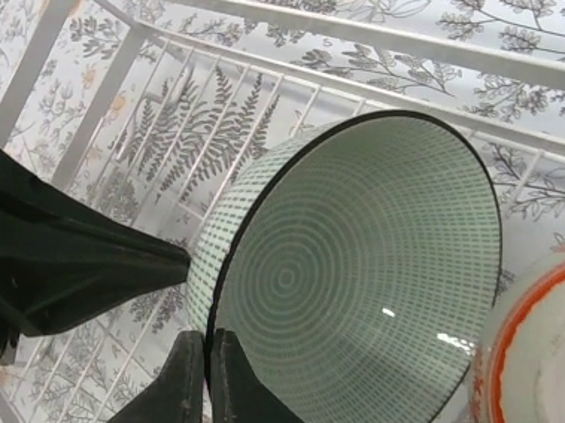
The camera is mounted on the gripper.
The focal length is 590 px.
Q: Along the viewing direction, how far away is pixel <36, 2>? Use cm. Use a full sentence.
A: The z-distance from the camera to pixel <36, 2> is 59.7 centimetres.
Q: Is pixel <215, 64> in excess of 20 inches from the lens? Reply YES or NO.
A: NO
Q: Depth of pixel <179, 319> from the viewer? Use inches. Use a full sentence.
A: Pixel <179, 319> sits 13.9 inches from the camera.
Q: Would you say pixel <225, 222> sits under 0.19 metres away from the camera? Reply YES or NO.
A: YES
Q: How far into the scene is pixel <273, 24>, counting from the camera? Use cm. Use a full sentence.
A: Seen from the camera, pixel <273, 24> lies at a depth of 38.3 centimetres.
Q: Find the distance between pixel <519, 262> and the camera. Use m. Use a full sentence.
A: Looking through the camera, pixel <519, 262> is about 0.254 metres away.
